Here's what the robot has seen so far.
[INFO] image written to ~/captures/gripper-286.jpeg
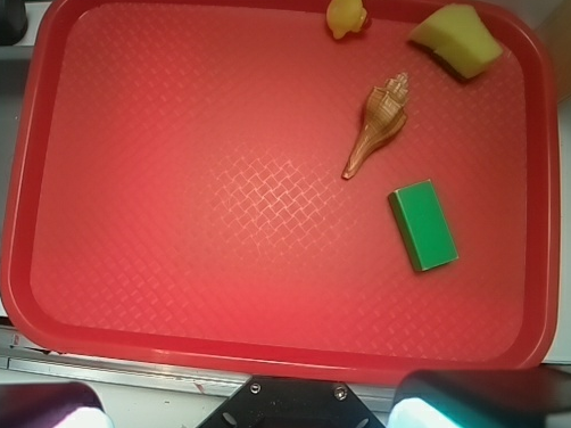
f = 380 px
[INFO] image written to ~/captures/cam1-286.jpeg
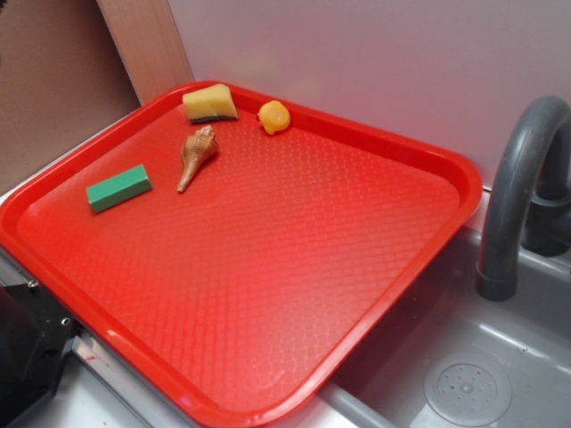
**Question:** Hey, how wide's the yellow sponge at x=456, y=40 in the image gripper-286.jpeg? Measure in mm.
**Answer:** Roughly 41 millimeters

